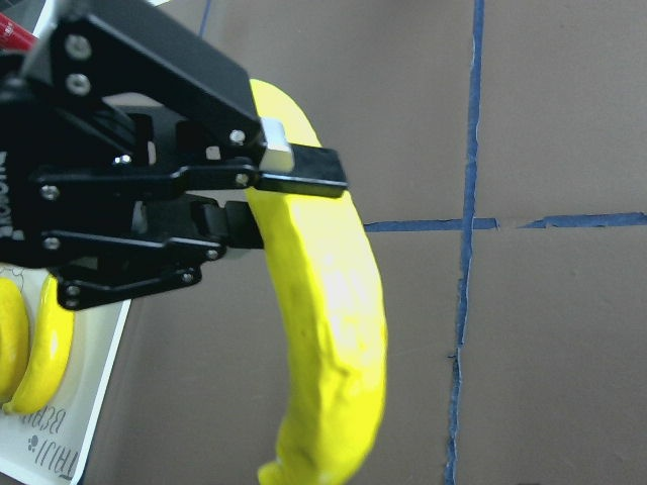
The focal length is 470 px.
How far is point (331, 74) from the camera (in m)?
0.531
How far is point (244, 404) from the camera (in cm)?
44.7
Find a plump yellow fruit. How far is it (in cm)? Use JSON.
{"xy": [55, 320], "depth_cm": 58.1}
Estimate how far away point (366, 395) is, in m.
0.163
